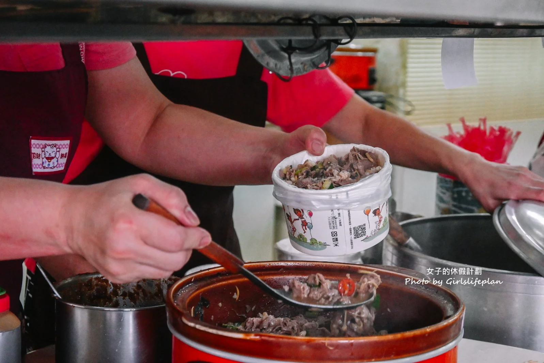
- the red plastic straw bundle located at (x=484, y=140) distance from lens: 1.62 m
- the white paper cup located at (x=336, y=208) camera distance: 0.93 m
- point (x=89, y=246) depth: 0.75 m
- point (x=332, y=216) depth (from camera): 0.93 m
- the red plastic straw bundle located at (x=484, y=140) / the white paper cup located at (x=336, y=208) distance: 0.79 m
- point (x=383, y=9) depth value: 0.72 m
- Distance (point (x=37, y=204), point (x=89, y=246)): 0.06 m
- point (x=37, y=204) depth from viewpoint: 0.75 m
